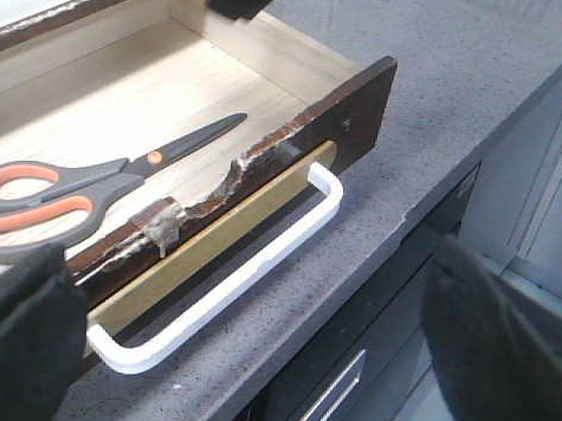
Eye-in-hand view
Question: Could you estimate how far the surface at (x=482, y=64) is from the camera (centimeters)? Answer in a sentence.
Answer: It's 66.7cm away.

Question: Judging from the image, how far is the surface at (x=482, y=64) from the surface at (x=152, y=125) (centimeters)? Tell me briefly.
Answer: Best guess: 42.6cm.

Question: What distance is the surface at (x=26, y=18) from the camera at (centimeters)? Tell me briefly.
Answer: Roughly 34.2cm.

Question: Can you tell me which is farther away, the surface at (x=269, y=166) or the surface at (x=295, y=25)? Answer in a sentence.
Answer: The farther one is the surface at (x=295, y=25).

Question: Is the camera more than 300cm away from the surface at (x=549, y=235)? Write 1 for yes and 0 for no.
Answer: 0

